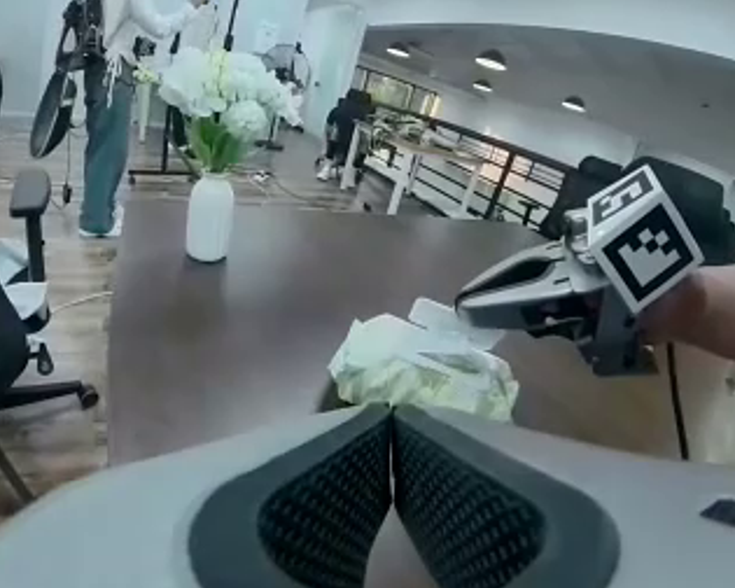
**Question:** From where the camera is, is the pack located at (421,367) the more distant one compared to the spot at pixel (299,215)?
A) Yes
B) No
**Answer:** B

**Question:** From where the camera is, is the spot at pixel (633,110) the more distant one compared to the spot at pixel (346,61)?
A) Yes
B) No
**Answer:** B

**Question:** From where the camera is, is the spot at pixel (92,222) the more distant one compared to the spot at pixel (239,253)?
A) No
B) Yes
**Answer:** B

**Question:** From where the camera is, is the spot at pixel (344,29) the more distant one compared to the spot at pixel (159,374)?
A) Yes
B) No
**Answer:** A

